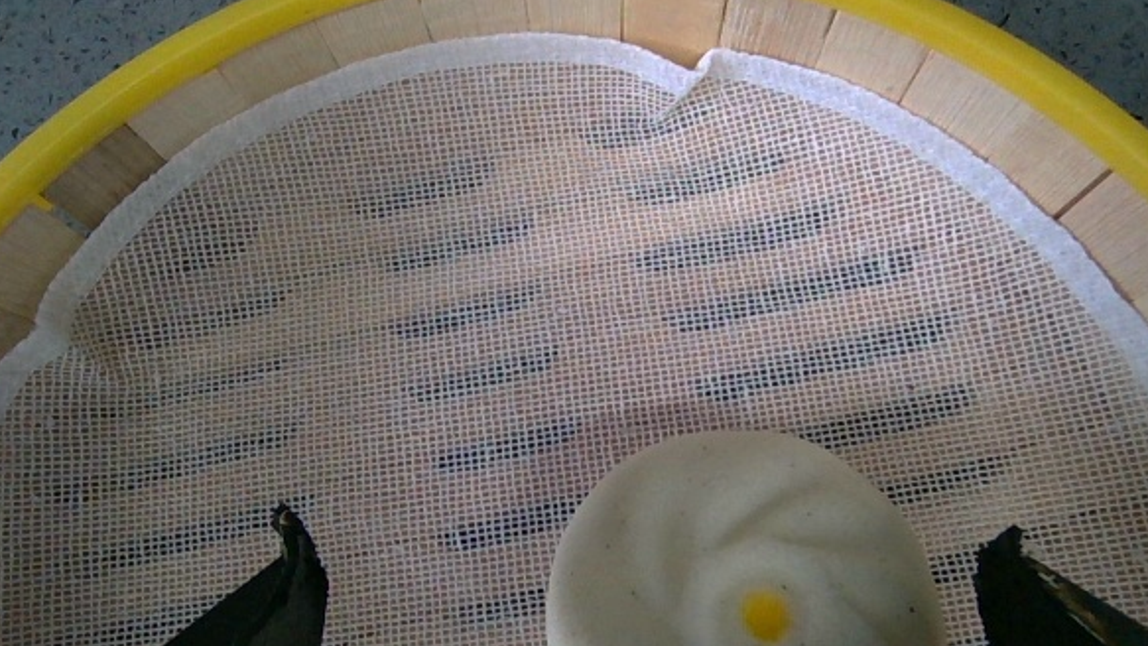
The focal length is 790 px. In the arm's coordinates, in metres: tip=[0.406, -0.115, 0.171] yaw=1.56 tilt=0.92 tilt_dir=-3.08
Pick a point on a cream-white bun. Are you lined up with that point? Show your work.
Cream-white bun: pixel (749, 633)
Where the gripper would land if it went straight down: (641, 572)
Gap right in the image ≈ 0.013 m
Gap up in the image ≈ -0.008 m
Image right, in the arm's axes = (cos(yaw), sin(yaw)) = (cos(1.56), sin(1.56)) = (0.011, 1.000)
Image up, in the arm's axes = (-sin(yaw), cos(yaw)) = (-1.000, 0.011)
Move = gap right × image right + gap up × image up = 0.013 × (0.011, 1.000) + (-0.008) × (-1.000, 0.011) = (0.008, 0.013) m
New position = tip + move = (0.406, -0.115) + (0.008, 0.013) = (0.414, -0.102) m
Length of the move = √(0.008² + 0.013²) = 0.015 m
Lined up (within 0.02 m)? 0.015 < 0.02, so yes
